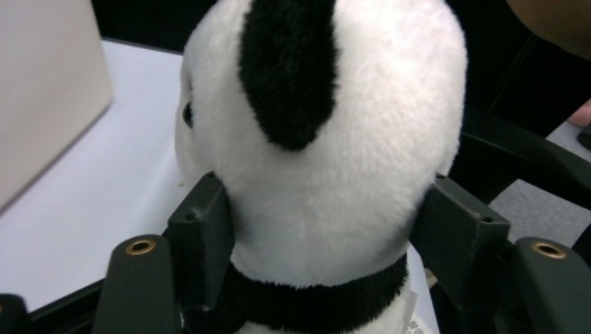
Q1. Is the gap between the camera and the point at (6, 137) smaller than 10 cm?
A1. no

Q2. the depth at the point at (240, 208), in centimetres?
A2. 9.1 cm

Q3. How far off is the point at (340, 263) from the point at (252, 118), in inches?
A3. 1.9 in

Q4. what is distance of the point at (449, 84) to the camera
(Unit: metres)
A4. 0.084 m

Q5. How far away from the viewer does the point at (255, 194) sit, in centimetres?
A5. 8.8 cm

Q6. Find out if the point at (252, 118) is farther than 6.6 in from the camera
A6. no

